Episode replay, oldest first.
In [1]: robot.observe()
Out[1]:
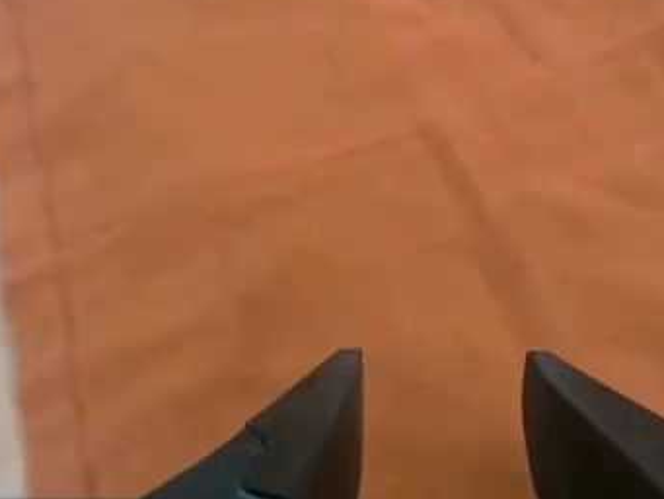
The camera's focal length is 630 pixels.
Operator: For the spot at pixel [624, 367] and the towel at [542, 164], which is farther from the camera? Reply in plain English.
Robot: Checking the spot at pixel [624, 367] against the towel at [542, 164], the farther from the camera turns out to be the towel at [542, 164].
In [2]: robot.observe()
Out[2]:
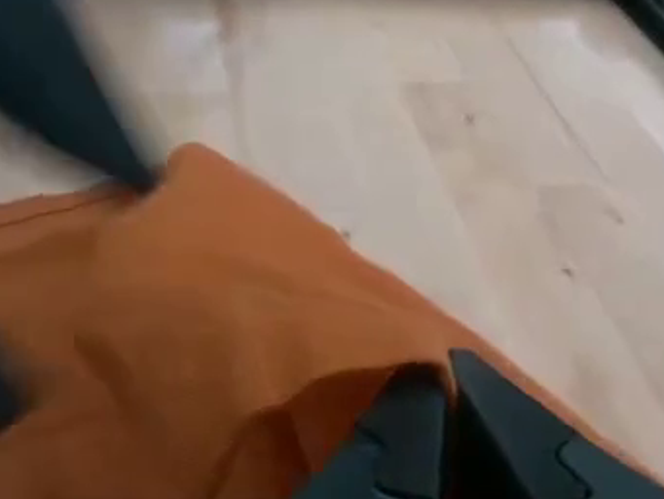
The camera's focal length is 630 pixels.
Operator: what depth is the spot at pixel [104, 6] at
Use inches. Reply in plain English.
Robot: Relative to the camera, the spot at pixel [104, 6] sits at a depth of 15.1 inches.
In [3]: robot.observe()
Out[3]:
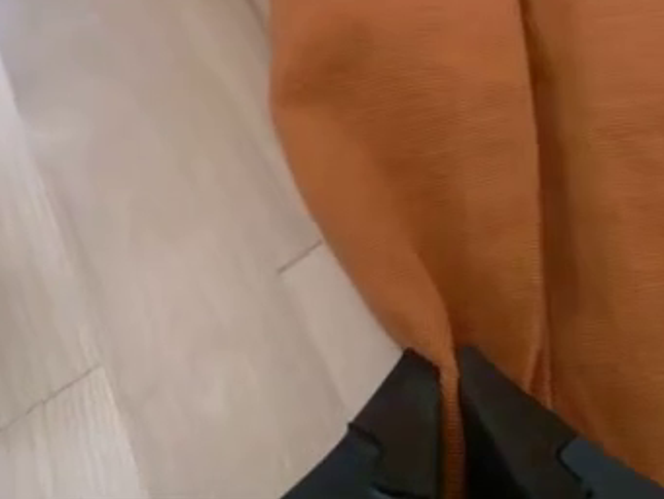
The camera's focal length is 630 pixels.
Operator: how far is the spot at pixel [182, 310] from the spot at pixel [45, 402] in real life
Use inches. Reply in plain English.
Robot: The direct distance between the spot at pixel [45, 402] and the spot at pixel [182, 310] works out to 1.6 inches.
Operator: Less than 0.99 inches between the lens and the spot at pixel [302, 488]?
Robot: no
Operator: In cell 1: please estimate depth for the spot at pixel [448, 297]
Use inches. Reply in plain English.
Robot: The depth of the spot at pixel [448, 297] is 5.6 inches.
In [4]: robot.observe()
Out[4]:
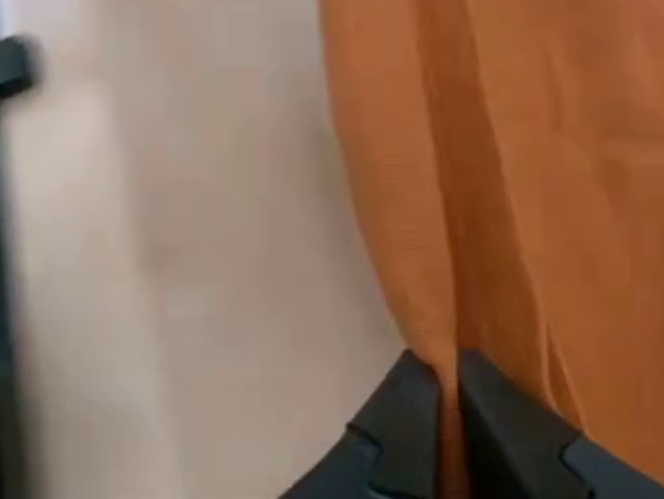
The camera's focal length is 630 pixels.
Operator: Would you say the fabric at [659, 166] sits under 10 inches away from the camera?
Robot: yes
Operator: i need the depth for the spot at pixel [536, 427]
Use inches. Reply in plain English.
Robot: The distance between the lens and the spot at pixel [536, 427] is 2.9 inches.
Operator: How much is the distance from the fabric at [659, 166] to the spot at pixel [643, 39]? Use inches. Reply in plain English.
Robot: Straight-line distance, the fabric at [659, 166] to the spot at pixel [643, 39]: 1.8 inches.
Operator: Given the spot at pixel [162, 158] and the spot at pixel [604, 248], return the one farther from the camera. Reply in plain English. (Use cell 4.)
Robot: Comparing the spot at pixel [162, 158] with the spot at pixel [604, 248], the object at greater depth is the spot at pixel [162, 158].
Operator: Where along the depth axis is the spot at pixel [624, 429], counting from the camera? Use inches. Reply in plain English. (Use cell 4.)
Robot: The spot at pixel [624, 429] is at a depth of 6.0 inches.
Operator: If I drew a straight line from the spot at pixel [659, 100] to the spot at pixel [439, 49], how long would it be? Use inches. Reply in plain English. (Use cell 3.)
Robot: Measured point to point, the spot at pixel [659, 100] and the spot at pixel [439, 49] are 1.6 inches apart.
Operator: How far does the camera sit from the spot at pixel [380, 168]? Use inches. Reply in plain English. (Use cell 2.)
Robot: The camera depth at the spot at pixel [380, 168] is 12.2 inches.
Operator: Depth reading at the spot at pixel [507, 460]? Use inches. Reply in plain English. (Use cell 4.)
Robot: Along the camera's viewing axis, the spot at pixel [507, 460] is 2.7 inches out.
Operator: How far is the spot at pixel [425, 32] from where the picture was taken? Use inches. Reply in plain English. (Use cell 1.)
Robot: As far as I can tell, the spot at pixel [425, 32] is 7.2 inches from the camera.
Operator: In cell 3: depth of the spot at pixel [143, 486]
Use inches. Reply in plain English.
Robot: From where the picture was taken, the spot at pixel [143, 486] is about 5.1 inches away.
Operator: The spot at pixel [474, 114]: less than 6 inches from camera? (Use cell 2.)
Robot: no
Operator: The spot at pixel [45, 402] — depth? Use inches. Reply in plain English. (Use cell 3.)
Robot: Seen from the camera, the spot at pixel [45, 402] lies at a depth of 5.8 inches.
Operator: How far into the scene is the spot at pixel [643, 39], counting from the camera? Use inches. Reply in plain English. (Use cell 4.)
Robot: Measured from the camera, the spot at pixel [643, 39] is 7.5 inches away.
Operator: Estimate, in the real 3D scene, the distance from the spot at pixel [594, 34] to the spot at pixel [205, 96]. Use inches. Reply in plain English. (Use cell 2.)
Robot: Between the spot at pixel [594, 34] and the spot at pixel [205, 96], the distance is 10.9 inches.
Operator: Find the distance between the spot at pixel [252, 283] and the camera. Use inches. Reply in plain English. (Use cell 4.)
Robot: The z-distance from the camera to the spot at pixel [252, 283] is 7.8 inches.
